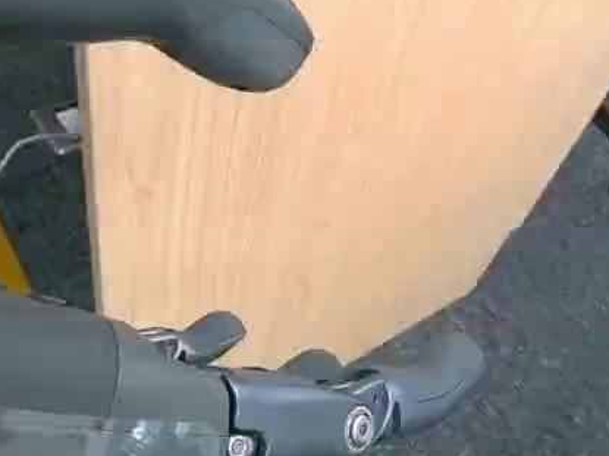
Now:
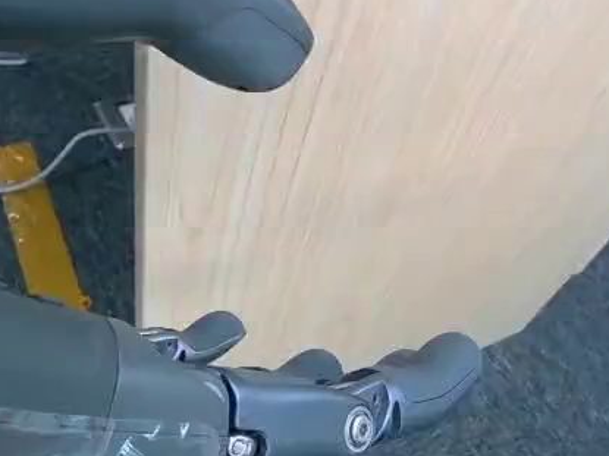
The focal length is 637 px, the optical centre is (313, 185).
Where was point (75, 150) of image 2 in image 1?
[15, 158]
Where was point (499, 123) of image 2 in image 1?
[424, 76]
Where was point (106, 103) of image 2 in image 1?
[43, 110]
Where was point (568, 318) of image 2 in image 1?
[513, 276]
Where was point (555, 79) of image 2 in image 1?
[470, 31]
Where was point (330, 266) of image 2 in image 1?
[280, 227]
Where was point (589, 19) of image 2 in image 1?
out of view
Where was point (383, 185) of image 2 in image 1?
[322, 142]
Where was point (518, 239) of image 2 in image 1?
[456, 195]
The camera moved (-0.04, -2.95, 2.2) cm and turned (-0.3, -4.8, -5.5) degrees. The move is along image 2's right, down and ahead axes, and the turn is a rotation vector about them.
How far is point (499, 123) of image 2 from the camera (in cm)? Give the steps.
In image 1: (424, 76)
Lens distortion: small
With the camera's turn undone = (424, 76) rotated by (0.3, 4.8, 5.5) degrees = (490, 84)
Parallax in y = 84 − 123 = -39 px
Pixels from centre = 84 − 185 = -101 px
Depth = (focal length × move down − pixels from centre × move ahead) / parallax = (637 × (-2.95) − (-101) × 2.2) / (-39) = (-1879.15 − (-222.2)) / (-39) = -1656.95 / (-39) = 42.5 cm
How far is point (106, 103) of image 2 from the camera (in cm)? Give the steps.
In image 1: (43, 110)
Lens distortion: small
With the camera's turn undone = (43, 110) rotated by (0.3, 4.8, 5.5) degrees = (112, 87)
Parallax in y = 87 − 103 = -16 px
Pixels from centre = 87 − 185 = -98 px
Depth = (focal length × move down − pixels from centre × move ahead) / parallax = (637 × (-2.95) − (-98) × 2.2) / (-16) = (-1879.15 − (-215.6)) / (-16) = -1663.55 / (-16) = 104.0 cm
